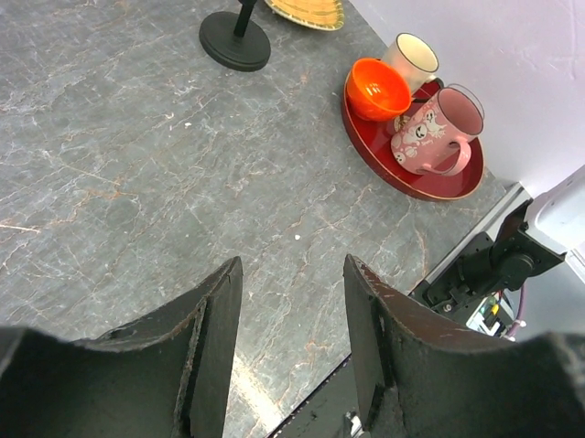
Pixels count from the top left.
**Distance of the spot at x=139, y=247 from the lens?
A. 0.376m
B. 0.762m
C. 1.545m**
A

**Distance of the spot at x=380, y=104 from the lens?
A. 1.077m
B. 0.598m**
B

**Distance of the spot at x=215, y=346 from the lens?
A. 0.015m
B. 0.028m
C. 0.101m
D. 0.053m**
C

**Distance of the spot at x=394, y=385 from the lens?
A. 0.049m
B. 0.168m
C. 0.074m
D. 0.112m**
C

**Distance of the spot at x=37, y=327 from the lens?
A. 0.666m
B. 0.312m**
B

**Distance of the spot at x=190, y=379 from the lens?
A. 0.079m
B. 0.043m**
A

